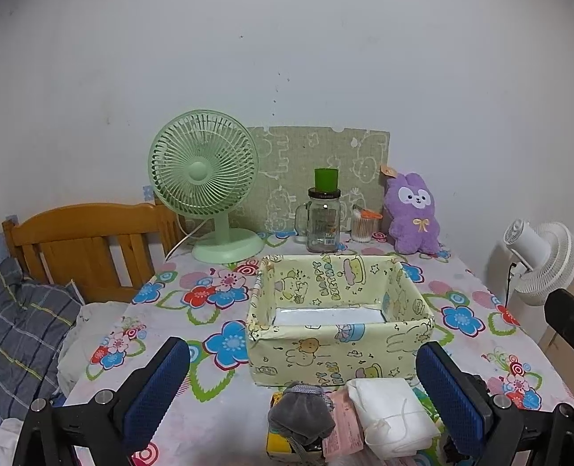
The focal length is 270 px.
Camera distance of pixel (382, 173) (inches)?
26.8 inches
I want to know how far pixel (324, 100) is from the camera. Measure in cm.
62.6 centimeters
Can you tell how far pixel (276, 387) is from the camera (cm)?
28.2 centimeters
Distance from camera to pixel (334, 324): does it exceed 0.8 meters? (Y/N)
N
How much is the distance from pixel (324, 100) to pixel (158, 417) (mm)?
697 millimeters
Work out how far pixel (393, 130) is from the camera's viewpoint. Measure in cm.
64.6 centimeters
